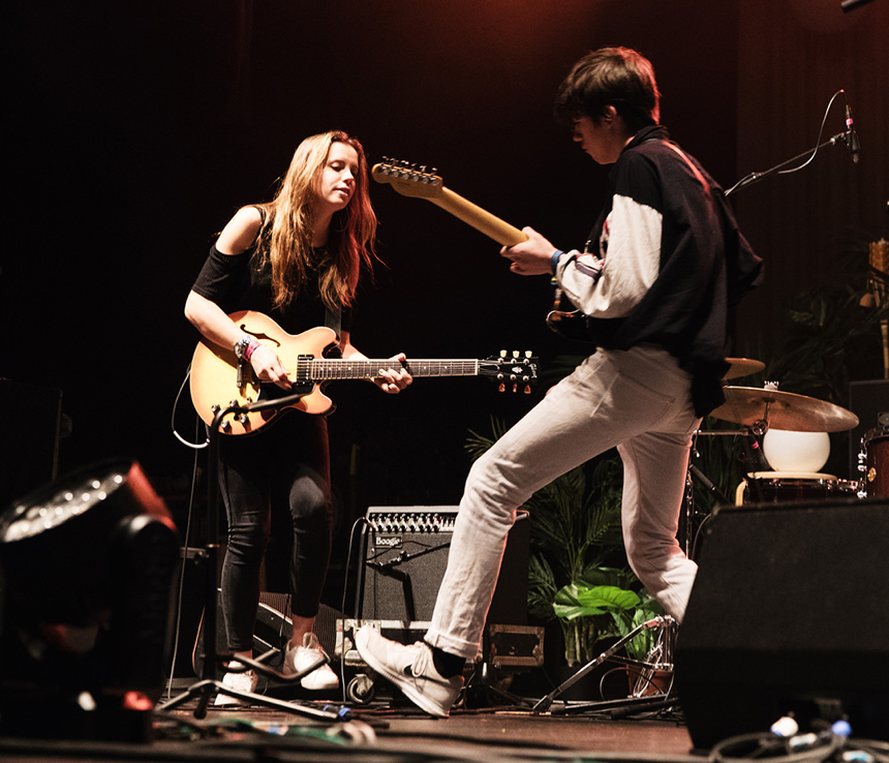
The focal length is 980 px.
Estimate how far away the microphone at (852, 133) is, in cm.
419.5
